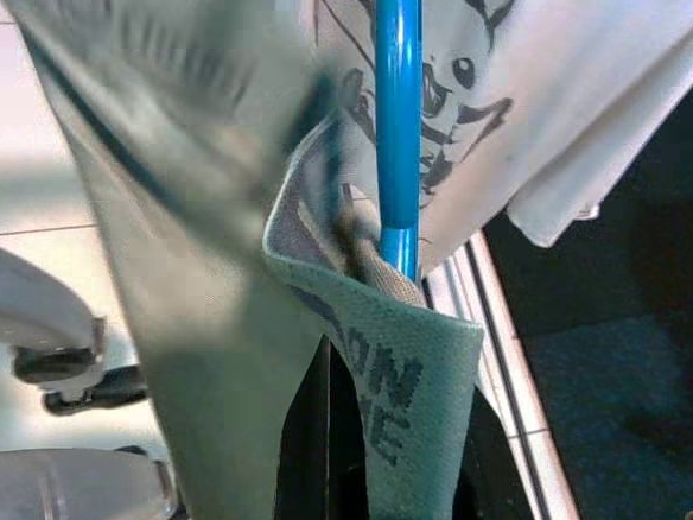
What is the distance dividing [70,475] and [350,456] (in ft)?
1.26

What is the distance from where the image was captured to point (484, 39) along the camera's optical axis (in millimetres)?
387

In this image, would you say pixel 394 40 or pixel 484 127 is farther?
pixel 484 127

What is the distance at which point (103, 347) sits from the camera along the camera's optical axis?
0.59 metres

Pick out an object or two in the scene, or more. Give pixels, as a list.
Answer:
- blue hanger bar [398,115]

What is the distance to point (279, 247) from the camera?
95 millimetres

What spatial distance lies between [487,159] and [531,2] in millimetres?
155

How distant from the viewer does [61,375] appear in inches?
21.97

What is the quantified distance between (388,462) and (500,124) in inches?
16.35

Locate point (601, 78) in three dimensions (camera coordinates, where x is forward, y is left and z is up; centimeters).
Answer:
(34.0, -18.1, 12.9)

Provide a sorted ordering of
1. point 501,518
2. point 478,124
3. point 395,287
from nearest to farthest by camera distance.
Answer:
point 501,518
point 395,287
point 478,124

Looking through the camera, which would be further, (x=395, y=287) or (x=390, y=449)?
(x=395, y=287)

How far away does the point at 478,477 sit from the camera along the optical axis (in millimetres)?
60

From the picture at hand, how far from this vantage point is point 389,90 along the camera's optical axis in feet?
0.26

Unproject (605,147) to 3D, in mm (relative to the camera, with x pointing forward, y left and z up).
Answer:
(366, -198, 86)

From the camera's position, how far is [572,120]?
37.3cm

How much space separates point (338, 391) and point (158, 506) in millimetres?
483

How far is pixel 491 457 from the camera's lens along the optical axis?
0.207ft
